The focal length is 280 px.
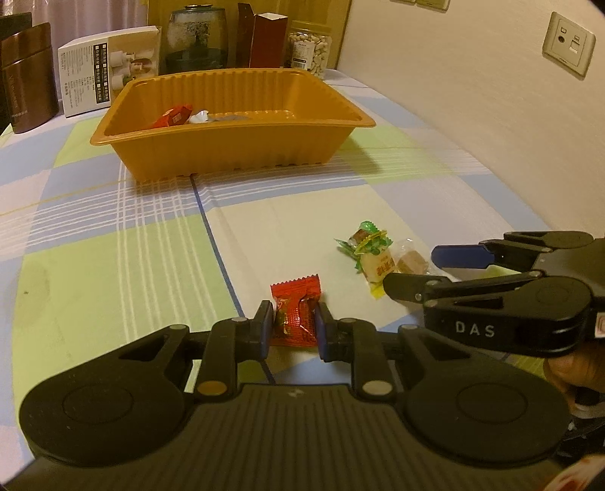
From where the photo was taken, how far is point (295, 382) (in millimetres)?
148

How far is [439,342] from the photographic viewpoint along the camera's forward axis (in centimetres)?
7.9

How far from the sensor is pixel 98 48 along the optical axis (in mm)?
293

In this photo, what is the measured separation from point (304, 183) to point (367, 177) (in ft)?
0.26

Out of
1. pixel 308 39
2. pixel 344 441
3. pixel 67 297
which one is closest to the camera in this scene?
pixel 344 441

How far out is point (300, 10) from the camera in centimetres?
52.9

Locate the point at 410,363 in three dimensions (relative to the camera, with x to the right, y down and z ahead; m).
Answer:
(0.036, 0.038, 0.076)

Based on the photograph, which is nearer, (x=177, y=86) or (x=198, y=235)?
(x=198, y=235)

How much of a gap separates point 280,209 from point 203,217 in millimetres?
67

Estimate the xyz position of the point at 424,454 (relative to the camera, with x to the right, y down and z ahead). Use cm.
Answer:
(2.4, 4.1, 3.8)

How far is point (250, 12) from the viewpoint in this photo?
41.0 centimetres

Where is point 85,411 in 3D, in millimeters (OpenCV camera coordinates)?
(-47, 39, 41)

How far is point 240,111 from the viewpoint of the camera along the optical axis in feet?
1.27

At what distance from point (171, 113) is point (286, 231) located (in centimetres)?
22.1

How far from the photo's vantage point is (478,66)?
0.36 metres

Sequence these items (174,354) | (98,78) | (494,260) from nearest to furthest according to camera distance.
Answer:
(174,354), (494,260), (98,78)

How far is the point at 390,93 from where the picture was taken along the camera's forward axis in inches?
22.56

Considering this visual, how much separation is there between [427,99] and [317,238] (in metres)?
0.47

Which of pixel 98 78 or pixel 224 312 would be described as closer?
pixel 224 312

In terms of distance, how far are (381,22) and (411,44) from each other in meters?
0.12

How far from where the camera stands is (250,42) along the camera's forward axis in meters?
0.45

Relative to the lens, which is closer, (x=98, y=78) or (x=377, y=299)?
(x=377, y=299)

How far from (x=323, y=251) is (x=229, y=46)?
0.58 m
